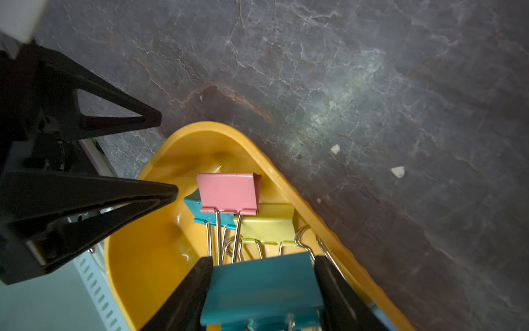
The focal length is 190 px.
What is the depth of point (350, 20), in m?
0.155
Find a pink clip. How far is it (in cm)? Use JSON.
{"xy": [230, 192], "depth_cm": 15.5}
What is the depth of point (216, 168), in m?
0.190
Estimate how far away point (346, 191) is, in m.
0.158
